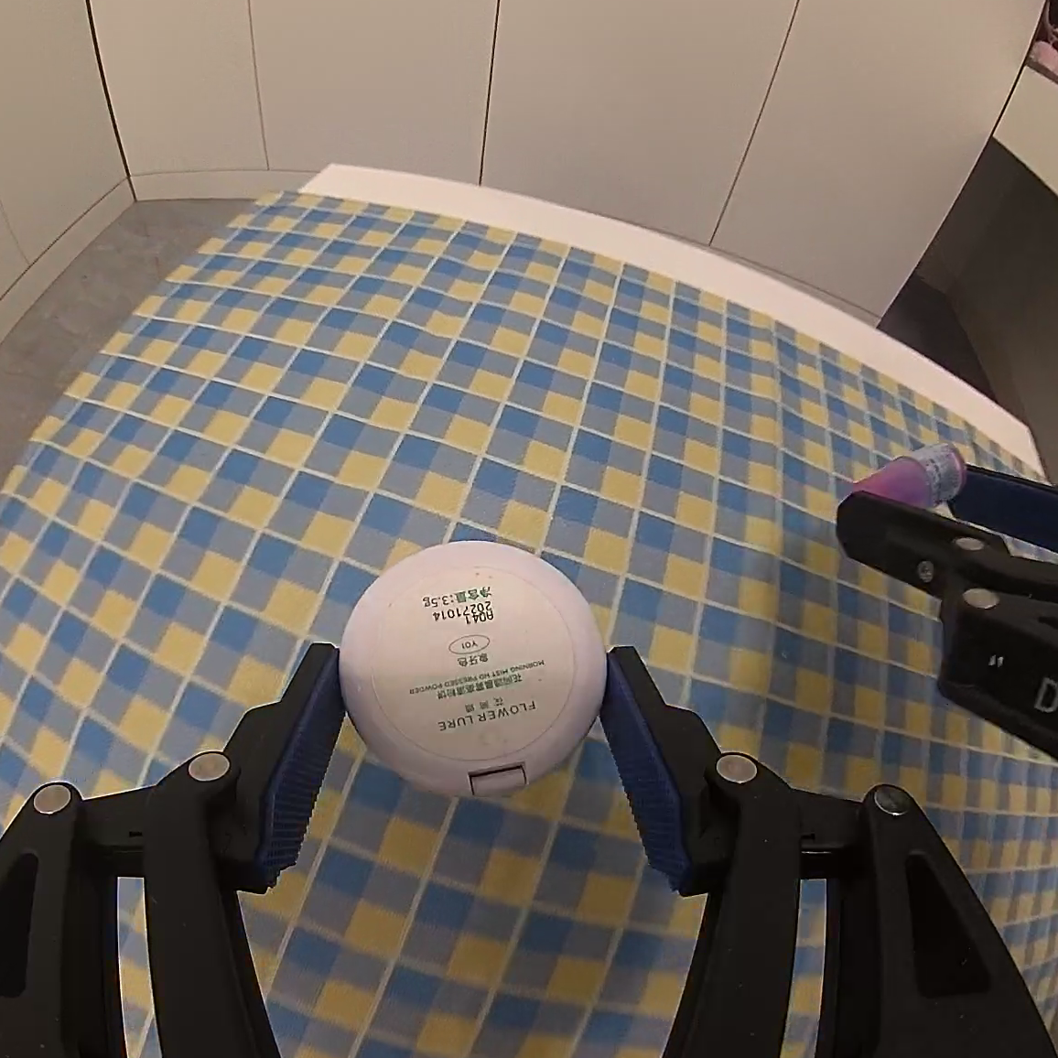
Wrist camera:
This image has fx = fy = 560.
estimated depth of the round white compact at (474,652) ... 4.3 inches.
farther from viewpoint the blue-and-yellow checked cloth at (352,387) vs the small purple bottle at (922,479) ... The blue-and-yellow checked cloth.
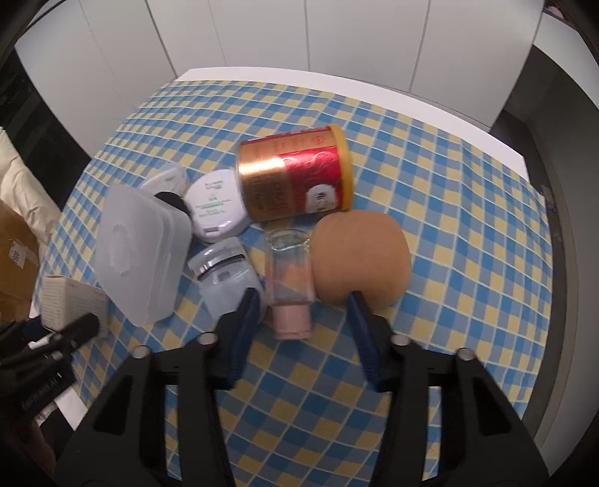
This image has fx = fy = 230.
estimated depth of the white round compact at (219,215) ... 5.7 inches.
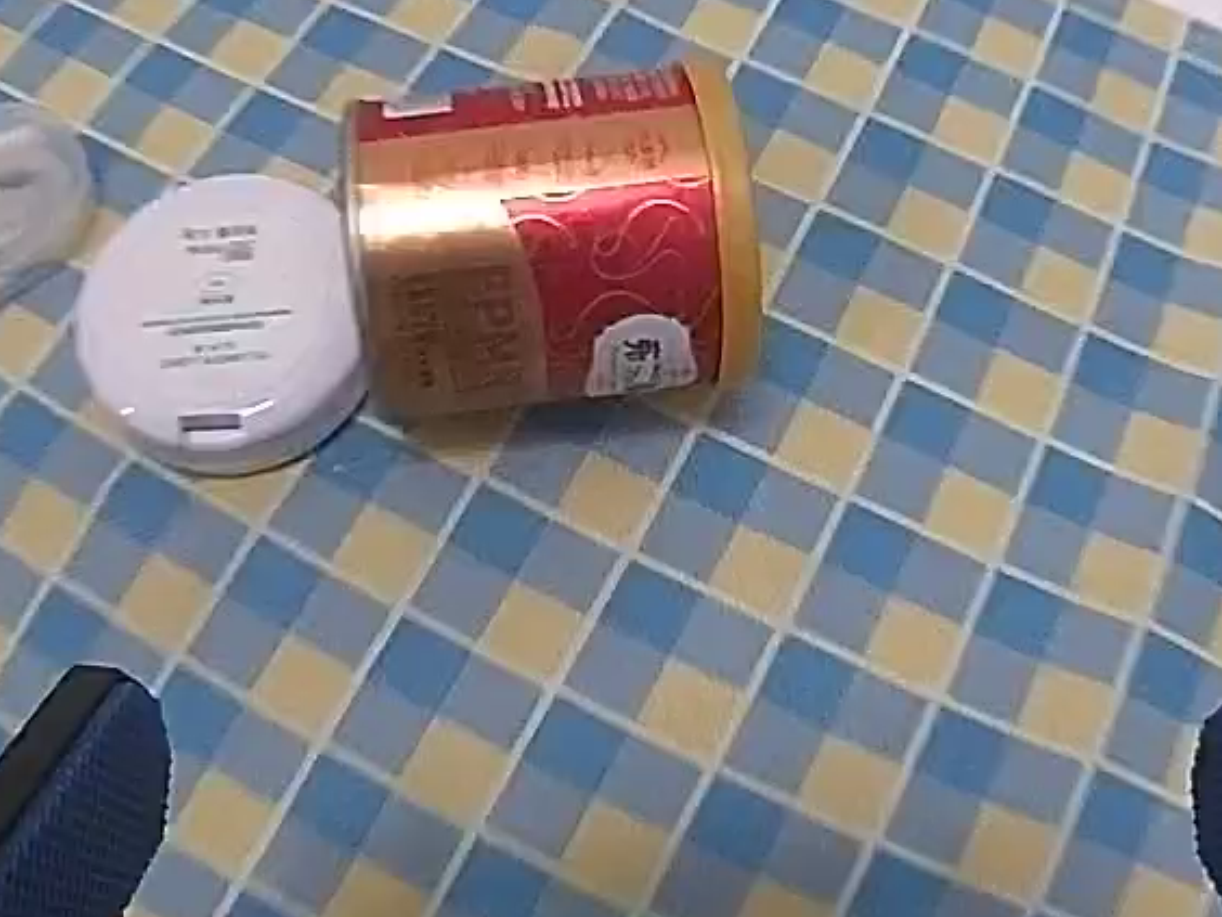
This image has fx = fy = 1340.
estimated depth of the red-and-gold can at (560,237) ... 7.9 inches.
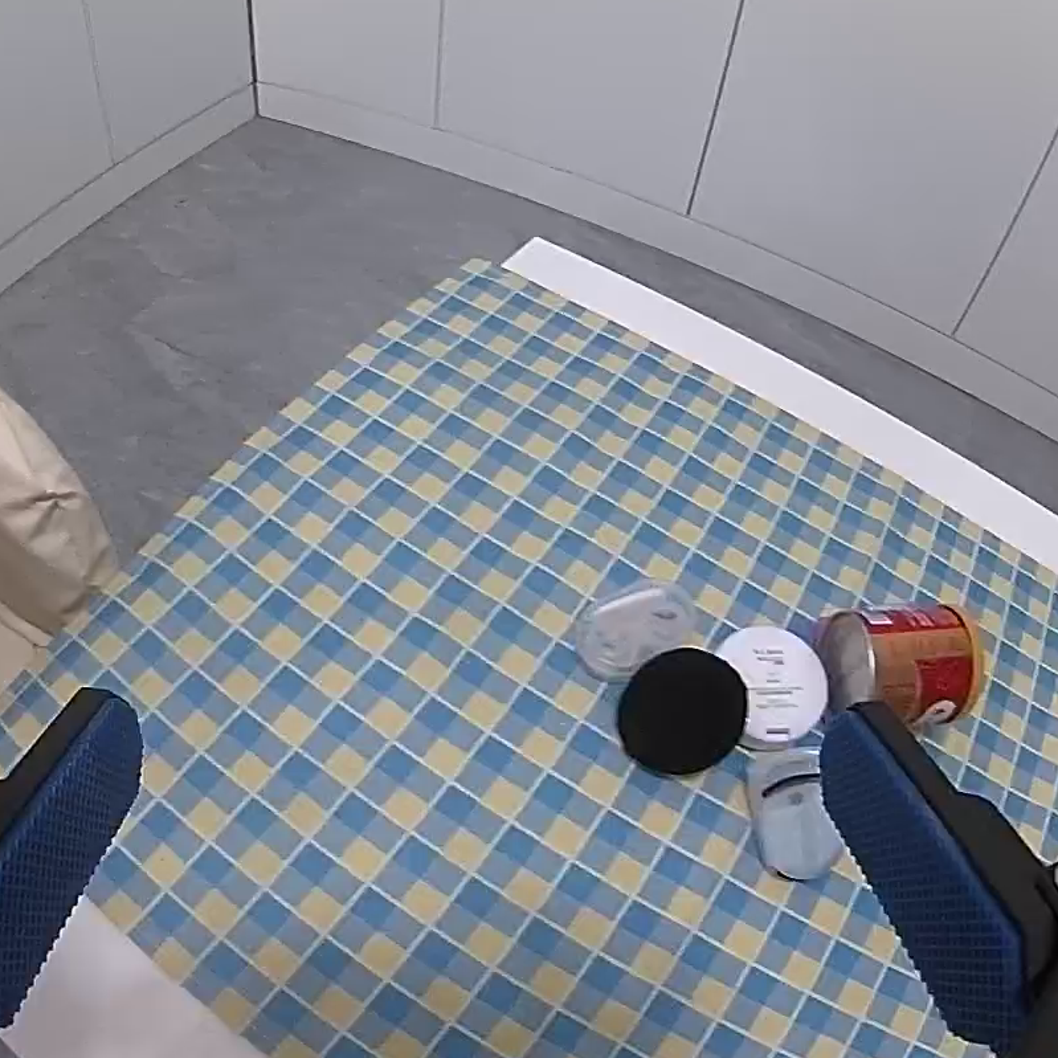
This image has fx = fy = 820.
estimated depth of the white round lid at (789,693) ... 12.7 inches.
